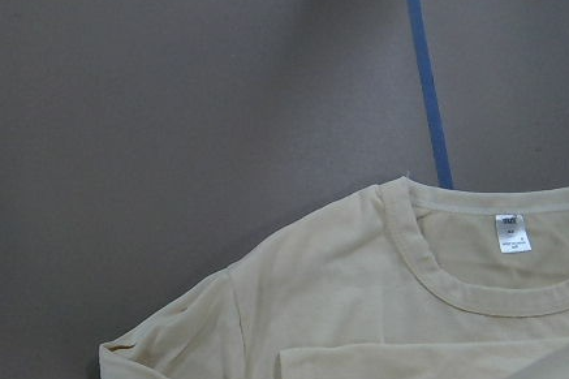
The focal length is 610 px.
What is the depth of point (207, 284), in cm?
36.0
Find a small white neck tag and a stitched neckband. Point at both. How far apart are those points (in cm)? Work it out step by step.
Small white neck tag: pixel (513, 240), depth ≈ 39.8 cm
Stitched neckband: pixel (404, 194), depth ≈ 39.4 cm
Difference across the image ≈ 7.9 cm
Depth difference = 39.8 - 39.4 = 0.4 cm
Total distance = √(difference across the image² + depth difference²) = √(7.9² + 0.4²) = 7.9 cm
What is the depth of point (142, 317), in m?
0.351
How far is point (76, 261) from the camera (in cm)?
35.4
